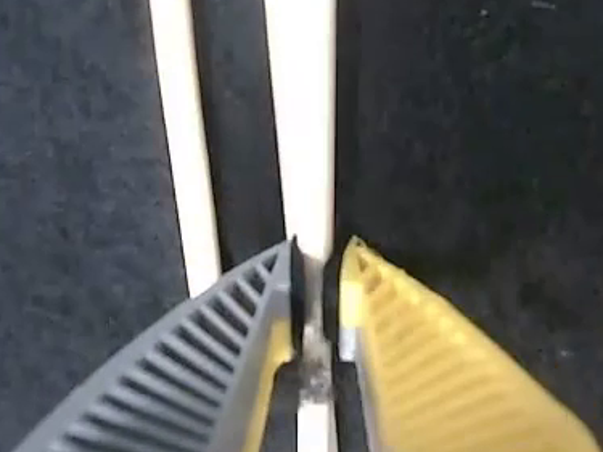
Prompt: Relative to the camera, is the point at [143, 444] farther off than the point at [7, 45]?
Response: No

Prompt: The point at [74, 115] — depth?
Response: 136 mm

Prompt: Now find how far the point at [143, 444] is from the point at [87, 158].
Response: 66 mm

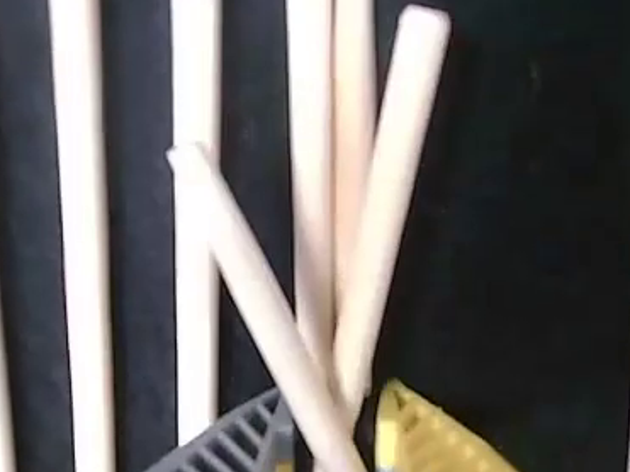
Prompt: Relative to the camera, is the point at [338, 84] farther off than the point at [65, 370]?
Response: No

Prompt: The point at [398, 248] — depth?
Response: 127 mm

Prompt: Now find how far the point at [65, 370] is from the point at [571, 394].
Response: 91 mm

